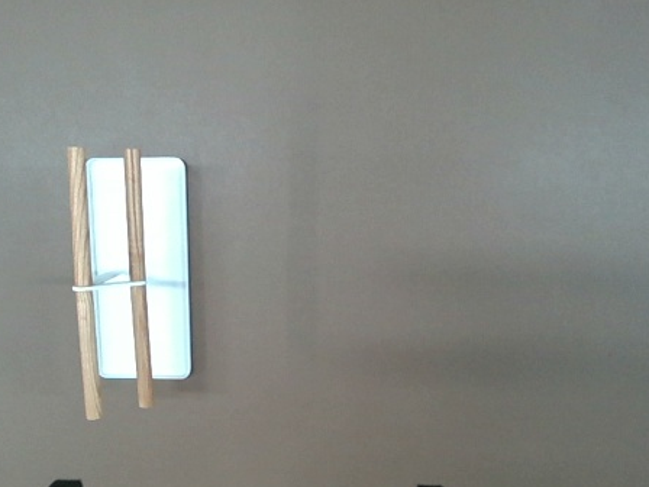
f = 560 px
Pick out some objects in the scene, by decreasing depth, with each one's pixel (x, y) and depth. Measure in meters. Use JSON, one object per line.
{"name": "white rectangular box", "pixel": [164, 180], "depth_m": 0.586}
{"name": "wooden stick", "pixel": [132, 155], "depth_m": 0.490}
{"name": "wooden stick", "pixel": [83, 276], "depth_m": 0.488}

